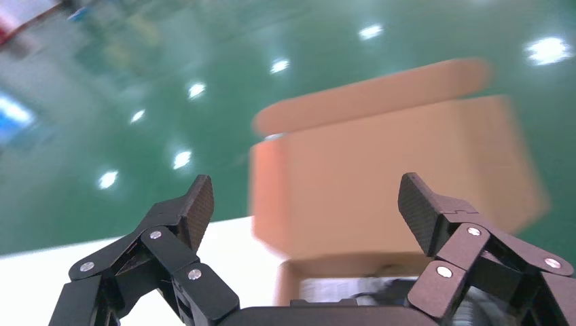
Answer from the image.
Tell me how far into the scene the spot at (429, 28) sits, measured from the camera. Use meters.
0.554 m.
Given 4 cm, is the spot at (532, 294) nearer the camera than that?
No.
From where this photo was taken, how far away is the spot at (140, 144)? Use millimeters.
670 mm.
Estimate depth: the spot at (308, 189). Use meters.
0.353 m.
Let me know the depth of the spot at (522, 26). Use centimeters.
48.3 cm.
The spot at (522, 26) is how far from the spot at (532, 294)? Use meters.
0.573 m.
